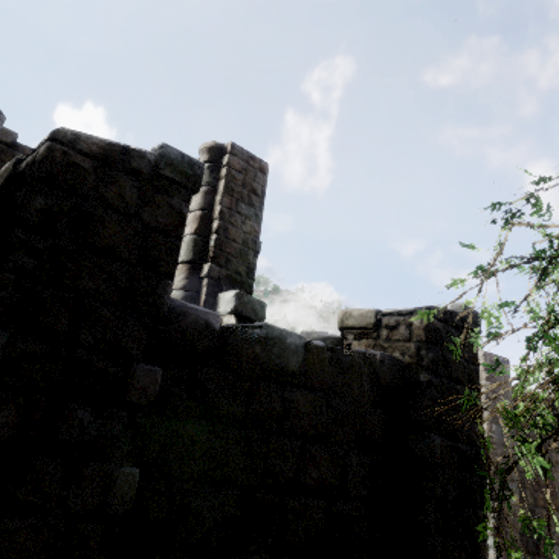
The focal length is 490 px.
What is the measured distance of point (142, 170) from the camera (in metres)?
3.74

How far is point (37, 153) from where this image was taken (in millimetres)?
3302

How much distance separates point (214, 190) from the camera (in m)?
10.9

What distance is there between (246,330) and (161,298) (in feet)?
5.10

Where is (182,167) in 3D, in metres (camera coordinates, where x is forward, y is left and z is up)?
(4.00, 0.84, 0.96)

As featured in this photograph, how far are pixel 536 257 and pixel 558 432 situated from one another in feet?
4.20

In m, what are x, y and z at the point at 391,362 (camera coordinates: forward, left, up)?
(6.46, -1.29, -0.95)

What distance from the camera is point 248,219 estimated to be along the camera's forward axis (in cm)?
1114

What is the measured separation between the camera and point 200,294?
1010cm

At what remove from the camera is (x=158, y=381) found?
3691 mm

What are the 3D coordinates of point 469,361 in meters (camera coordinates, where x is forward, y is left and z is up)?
(7.16, -2.41, -1.00)

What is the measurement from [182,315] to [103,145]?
5.38 feet

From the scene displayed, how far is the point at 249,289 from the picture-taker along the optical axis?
10920mm

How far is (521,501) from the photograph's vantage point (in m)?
19.4

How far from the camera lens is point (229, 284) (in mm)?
10426
